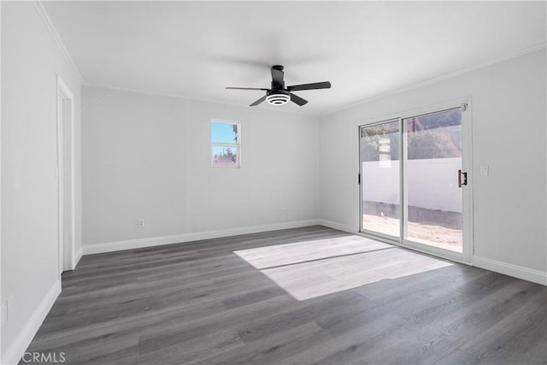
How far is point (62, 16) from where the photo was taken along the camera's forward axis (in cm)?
238

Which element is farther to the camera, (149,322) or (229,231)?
(229,231)

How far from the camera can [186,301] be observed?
2.61m

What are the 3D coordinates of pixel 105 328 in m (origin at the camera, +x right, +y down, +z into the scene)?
(-1.34, 1.16, 2.13)

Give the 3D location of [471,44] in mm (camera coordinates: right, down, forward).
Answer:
(2147, -1503, 2910)

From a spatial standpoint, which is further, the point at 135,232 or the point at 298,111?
the point at 298,111

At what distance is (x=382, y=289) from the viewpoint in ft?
9.34

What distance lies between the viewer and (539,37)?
277cm

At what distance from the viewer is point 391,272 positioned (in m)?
3.34

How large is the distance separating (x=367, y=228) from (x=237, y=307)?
3.60 meters

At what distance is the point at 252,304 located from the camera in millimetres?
2529

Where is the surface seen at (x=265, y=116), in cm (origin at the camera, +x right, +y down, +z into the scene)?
(-17, -140, 570)

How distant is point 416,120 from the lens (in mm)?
4324

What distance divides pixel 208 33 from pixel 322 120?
4.05 m

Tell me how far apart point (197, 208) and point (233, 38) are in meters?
3.14

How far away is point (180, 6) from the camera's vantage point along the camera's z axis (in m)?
2.25

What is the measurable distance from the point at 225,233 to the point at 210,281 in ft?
7.23

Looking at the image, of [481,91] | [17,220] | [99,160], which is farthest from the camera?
[99,160]

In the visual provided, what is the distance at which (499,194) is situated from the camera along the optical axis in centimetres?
331

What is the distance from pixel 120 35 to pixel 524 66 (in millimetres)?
4458

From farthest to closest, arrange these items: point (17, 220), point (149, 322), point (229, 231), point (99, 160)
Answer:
1. point (229, 231)
2. point (99, 160)
3. point (149, 322)
4. point (17, 220)

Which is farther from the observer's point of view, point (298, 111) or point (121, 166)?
point (298, 111)

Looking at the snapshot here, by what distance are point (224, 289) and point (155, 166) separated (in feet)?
8.88
